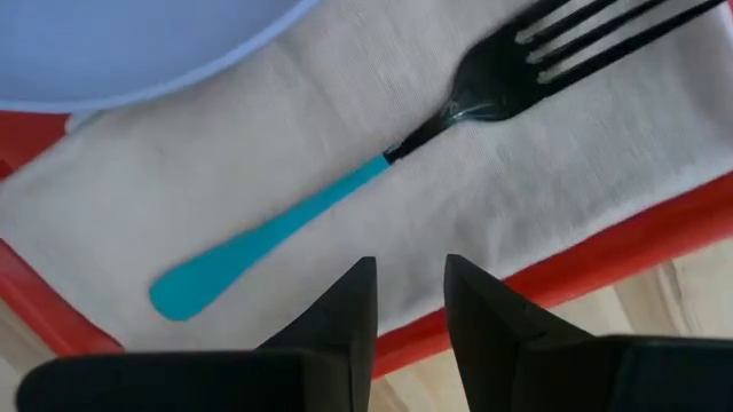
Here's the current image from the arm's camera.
(1) A card covers exactly one half of the image, left or right. Which half must it be if the part of the tan napkin at (574,149) is hidden?
Solution: right
(2) If you stood in front of the camera looking at it, would the tan napkin at (574,149) be on your right?
Solution: no
